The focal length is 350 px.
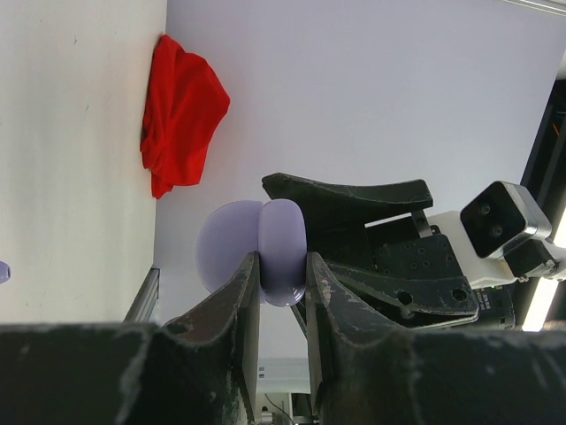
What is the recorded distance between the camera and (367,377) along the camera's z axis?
0.165ft

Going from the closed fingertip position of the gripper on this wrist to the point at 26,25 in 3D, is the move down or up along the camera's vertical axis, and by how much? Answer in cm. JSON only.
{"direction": "up", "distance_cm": 13.3}

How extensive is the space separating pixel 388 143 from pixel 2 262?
77.4 cm

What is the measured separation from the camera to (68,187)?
28.8 cm

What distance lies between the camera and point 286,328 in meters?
0.903

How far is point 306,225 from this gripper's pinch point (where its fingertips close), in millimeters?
97

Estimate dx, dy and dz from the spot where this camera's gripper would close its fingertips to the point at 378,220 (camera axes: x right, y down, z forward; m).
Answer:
(0.068, -0.013, 0.099)

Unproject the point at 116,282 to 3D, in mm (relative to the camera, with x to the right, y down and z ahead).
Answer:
(-233, 96, 465)

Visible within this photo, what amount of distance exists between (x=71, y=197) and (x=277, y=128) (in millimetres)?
527

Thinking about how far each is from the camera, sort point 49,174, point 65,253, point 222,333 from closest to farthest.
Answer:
point 222,333 → point 49,174 → point 65,253

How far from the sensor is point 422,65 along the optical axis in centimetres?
78.3

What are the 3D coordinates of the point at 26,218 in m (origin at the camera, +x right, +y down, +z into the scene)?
(-0.175, 0.004, 0.227)

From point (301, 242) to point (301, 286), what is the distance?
0.019 metres

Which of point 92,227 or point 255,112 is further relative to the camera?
point 255,112

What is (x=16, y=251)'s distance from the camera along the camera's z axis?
220mm

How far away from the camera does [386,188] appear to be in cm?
24.4

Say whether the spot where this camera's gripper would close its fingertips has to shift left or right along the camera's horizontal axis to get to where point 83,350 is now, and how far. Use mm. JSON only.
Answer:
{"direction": "left", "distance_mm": 17}

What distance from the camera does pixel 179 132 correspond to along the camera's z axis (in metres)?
0.618

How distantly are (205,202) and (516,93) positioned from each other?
31.57 inches

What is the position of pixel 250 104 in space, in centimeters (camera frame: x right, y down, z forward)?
(-8.1, -23.0, 74.2)

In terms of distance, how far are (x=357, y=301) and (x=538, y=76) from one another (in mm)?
1025

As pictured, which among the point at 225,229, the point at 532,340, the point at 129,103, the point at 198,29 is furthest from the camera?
the point at 198,29

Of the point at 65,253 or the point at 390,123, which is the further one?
the point at 390,123

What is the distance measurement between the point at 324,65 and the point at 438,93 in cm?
28.6

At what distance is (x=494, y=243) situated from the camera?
22.1 centimetres

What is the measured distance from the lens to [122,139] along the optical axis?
429 mm
